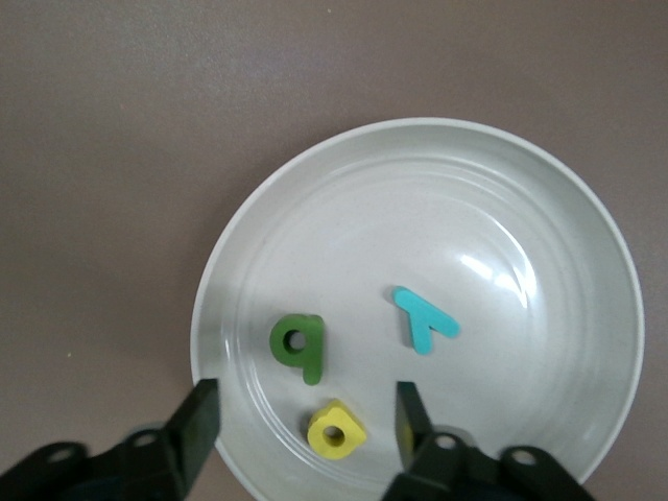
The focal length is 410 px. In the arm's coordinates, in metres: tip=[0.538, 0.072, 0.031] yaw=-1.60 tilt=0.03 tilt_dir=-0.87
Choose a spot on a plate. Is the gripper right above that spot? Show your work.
Plate: pixel (453, 211)
Where the gripper would land: (311, 374)
Gap right in the picture ≈ 0.068 m
Gap up in the picture ≈ 0.075 m
Picture right, in the arm's axes = (cos(yaw), sin(yaw)) = (cos(-1.60), sin(-1.60)) = (-0.029, -1.000)
Picture up, in the arm's axes = (-sin(yaw), cos(yaw)) = (1.000, -0.029)
Move = gap right × picture right + gap up × picture up = 0.068 × (-0.029, -1.000) + 0.075 × (1.000, -0.029) = (0.073, -0.070) m
Goal = tip + move = (0.538, 0.072) + (0.073, -0.070) = (0.611, 0.002) m
Distance to move = √(0.073² + (-0.070)²) = 0.101 m
Lined up (within 0.02 m)? 0.101 ≥ 0.02, so no
